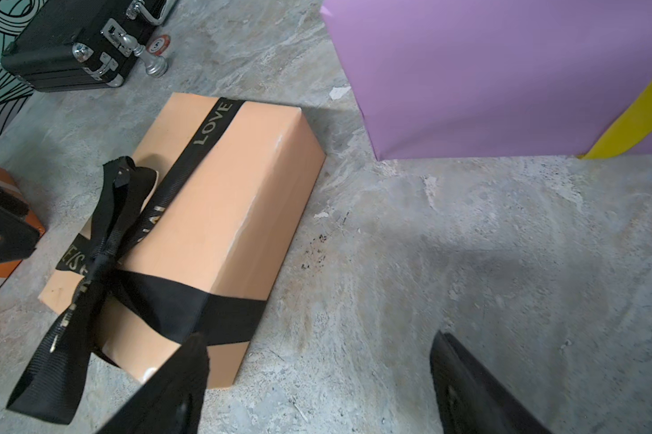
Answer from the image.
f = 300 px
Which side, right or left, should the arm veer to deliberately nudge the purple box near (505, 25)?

right

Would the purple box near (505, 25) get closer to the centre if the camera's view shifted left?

no

